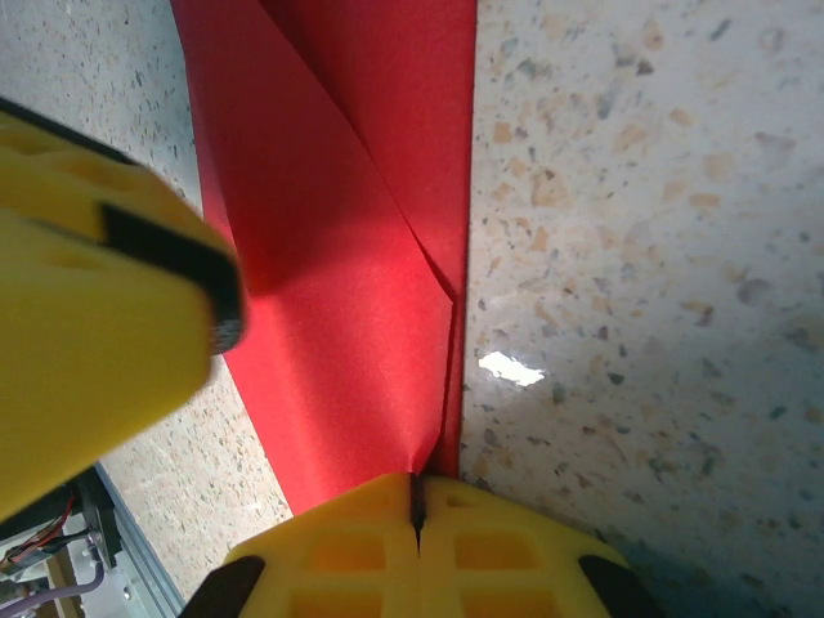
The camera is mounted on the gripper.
What about the folded red paper at (340, 258), within 9 centimetres of the jaw tips? Answer: Yes
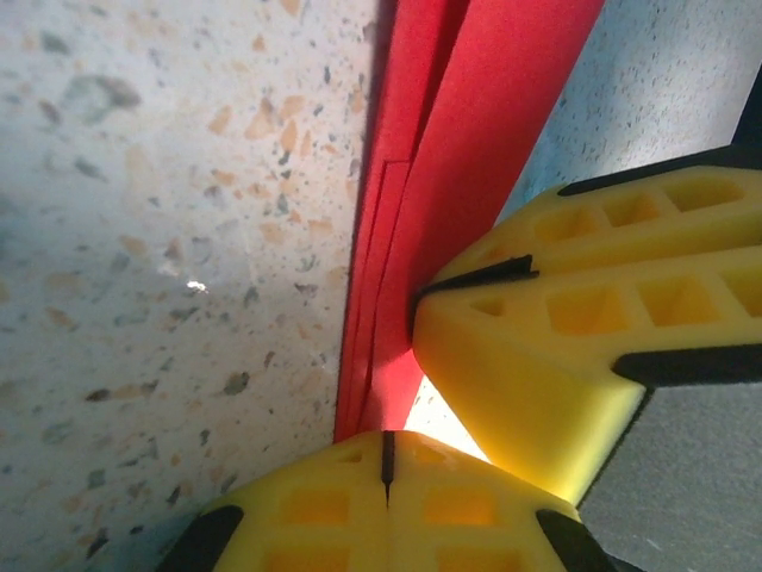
What about the folded paper at (476, 143), within 3 centimetres of the jaw tips? Answer: No
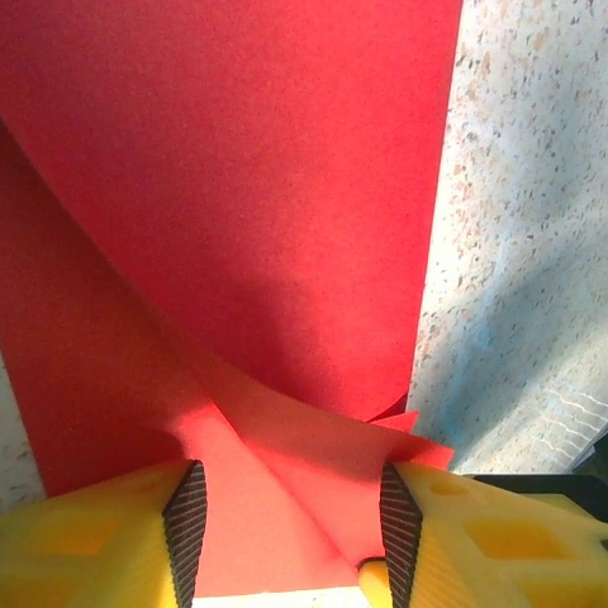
What about the paper at (236, 190), within 9 centimetres of the jaw tips? Answer: Yes
